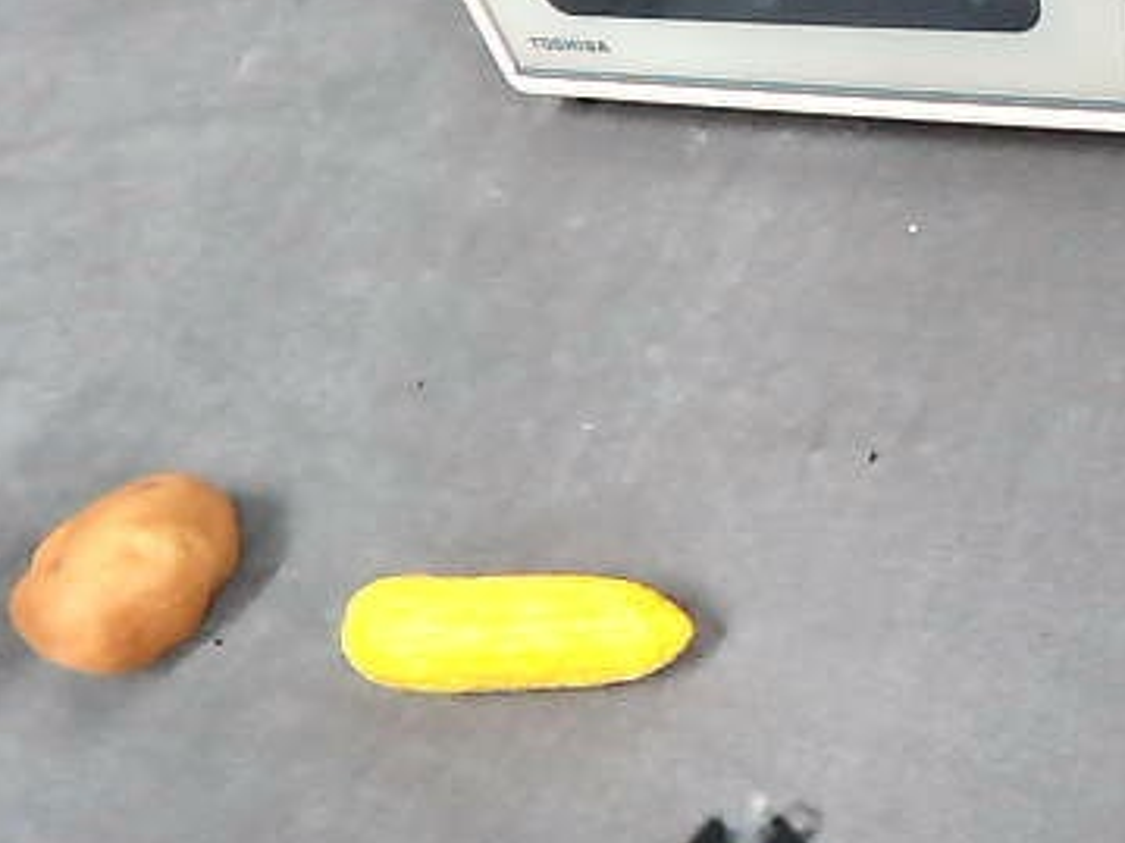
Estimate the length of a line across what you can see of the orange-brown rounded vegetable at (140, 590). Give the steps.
Physical size ≈ 6.3 cm
Edge pixels: (87, 510), (175, 643)
Apparent size = √((175 − 87)² + (643 − 510)²) = 159 px
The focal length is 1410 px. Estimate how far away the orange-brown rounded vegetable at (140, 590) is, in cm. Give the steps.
Depth = focal length × physical size / apparent size = 1410 × 6.3 / 159 = 55.9 cm
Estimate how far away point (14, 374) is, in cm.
70.6
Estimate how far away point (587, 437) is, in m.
0.586
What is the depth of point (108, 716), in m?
0.580
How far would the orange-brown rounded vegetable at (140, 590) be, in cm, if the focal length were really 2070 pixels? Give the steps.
Depth = focal length × physical size / apparent size = 2070 × 6.3 / 159 = 82.0 cm
